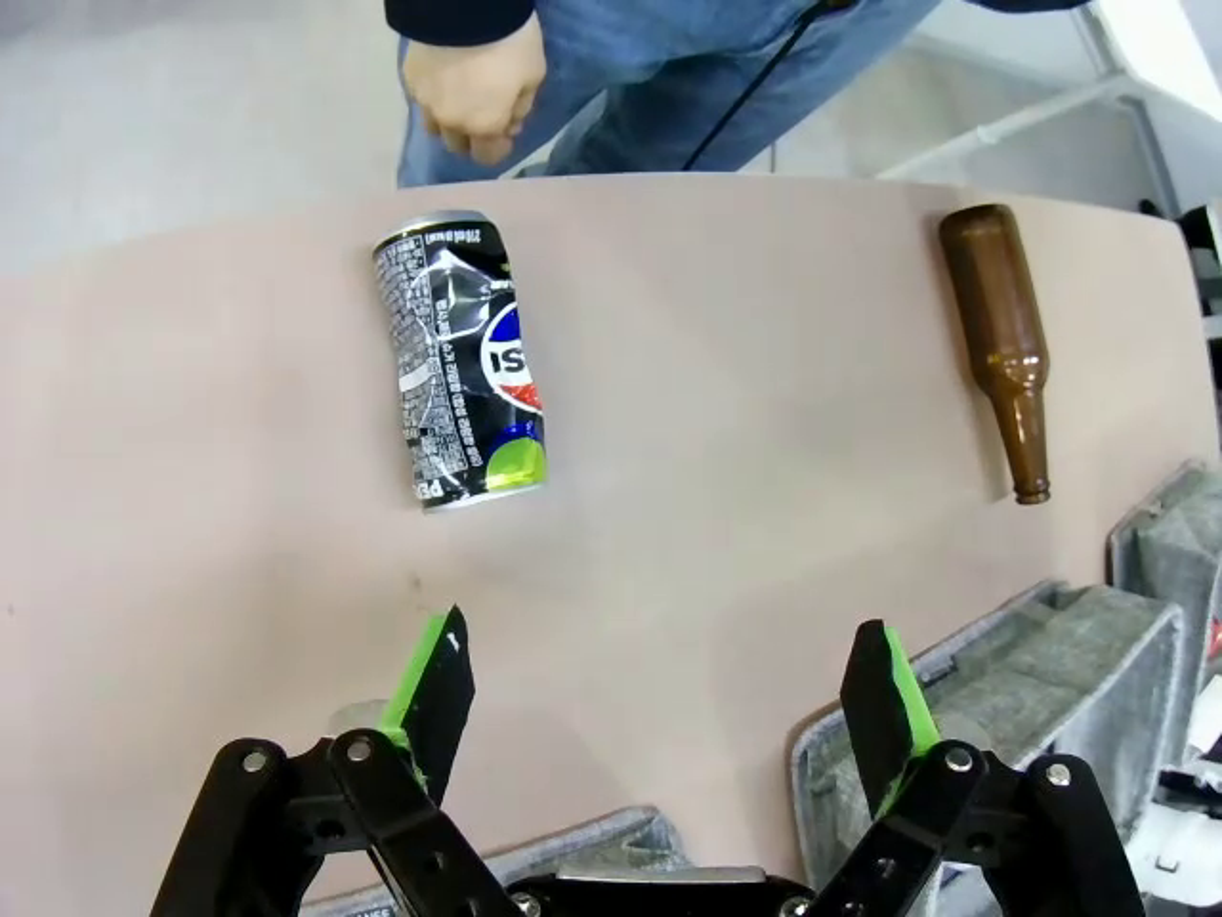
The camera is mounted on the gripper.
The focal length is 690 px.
The breadth of the black can @ (468, 396) is about 5.3 centimetres.
In the real scene, the black can @ (468, 396) and the brown bottle @ (982, 243) are separated by 36.9 centimetres, point to point.
